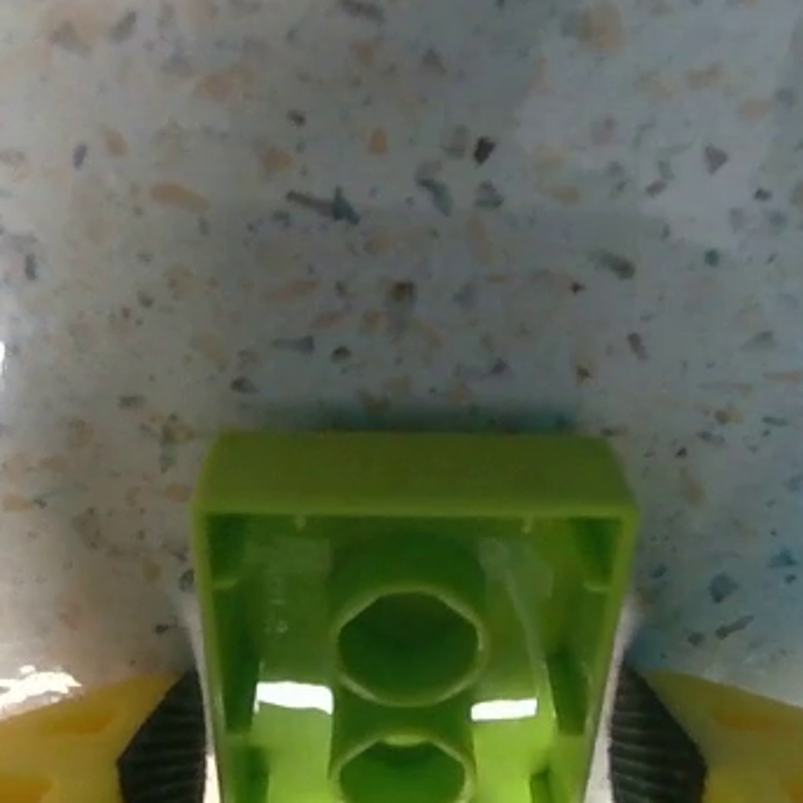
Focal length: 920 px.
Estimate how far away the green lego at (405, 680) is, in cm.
7.4
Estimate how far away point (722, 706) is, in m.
0.080
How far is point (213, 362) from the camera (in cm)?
7.4
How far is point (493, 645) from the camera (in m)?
0.081
